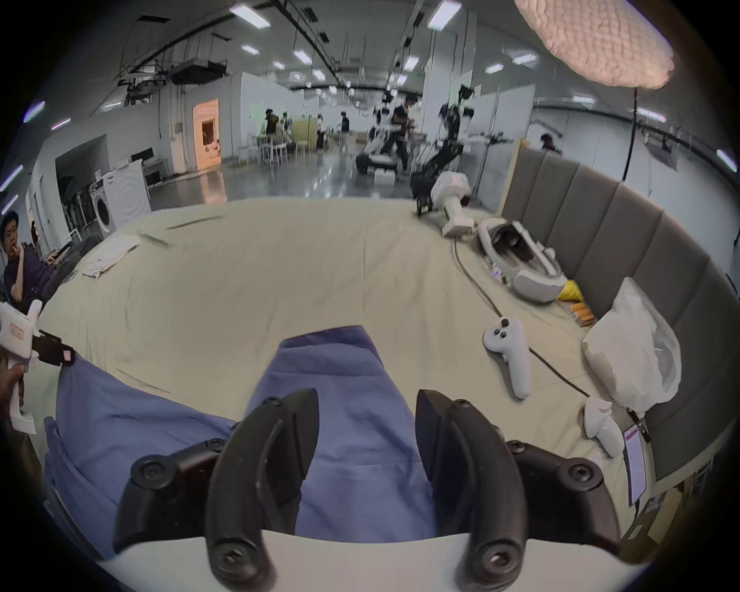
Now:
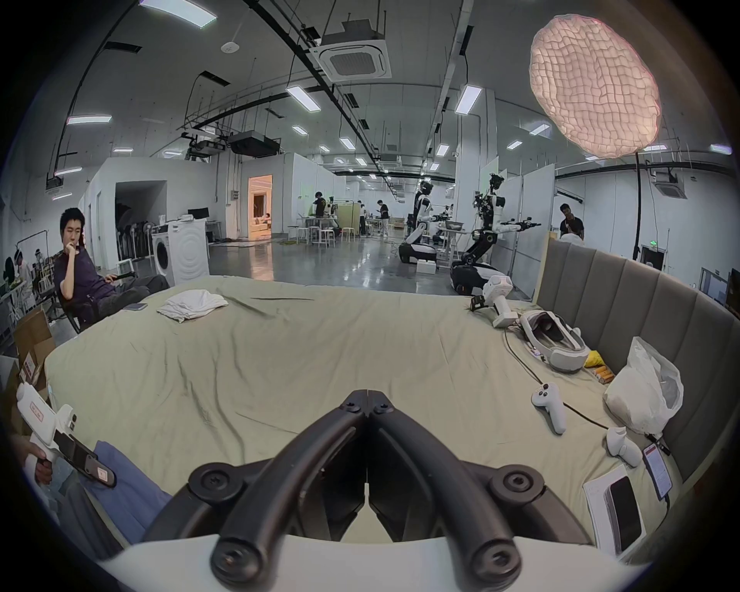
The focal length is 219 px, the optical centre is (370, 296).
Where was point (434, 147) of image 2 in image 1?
[402, 60]
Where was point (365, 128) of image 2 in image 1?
[325, 41]
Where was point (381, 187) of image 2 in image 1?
[343, 101]
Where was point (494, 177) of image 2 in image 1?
[464, 88]
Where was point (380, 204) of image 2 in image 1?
[342, 117]
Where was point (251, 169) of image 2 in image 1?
[195, 98]
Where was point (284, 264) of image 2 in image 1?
[236, 187]
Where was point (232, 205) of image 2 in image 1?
[177, 138]
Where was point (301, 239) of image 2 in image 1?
[252, 160]
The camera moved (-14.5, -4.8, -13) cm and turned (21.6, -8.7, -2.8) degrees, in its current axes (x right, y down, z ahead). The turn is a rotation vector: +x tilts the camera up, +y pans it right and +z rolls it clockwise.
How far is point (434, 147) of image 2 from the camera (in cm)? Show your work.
In image 1: (402, 60)
Lens distortion: too large to triangulate
Depth ~ 570.7 cm
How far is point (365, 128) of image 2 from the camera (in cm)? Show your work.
In image 1: (325, 41)
Lens distortion: too large to triangulate
Depth ~ 576.7 cm
